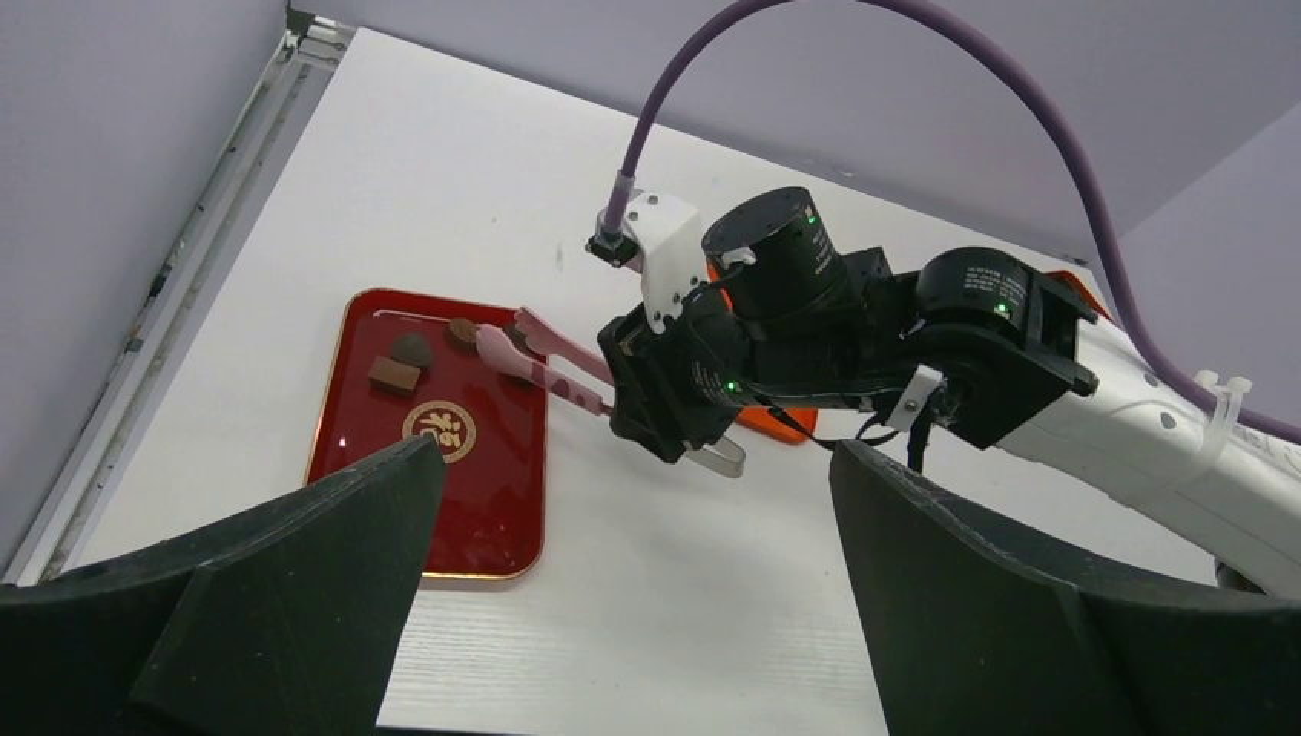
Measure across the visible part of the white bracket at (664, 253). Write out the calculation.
Actual size ≈ 7.3 cm
Edge pixels: (659, 194), (671, 320)
Size in the image = sqrt((671 - 659)^2 + (320 - 194)^2) = 127 px
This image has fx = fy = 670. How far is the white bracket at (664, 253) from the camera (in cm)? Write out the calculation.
Depth = focal length * actual size / size in the image = 670 * 7.3 / 127 = 38.5 cm
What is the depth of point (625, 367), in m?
0.398
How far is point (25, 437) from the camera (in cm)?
42.8
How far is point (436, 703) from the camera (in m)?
0.430
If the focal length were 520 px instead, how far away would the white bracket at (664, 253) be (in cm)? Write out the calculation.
Depth = focal length * actual size / size in the image = 520 * 7.3 / 127 = 29.9 cm
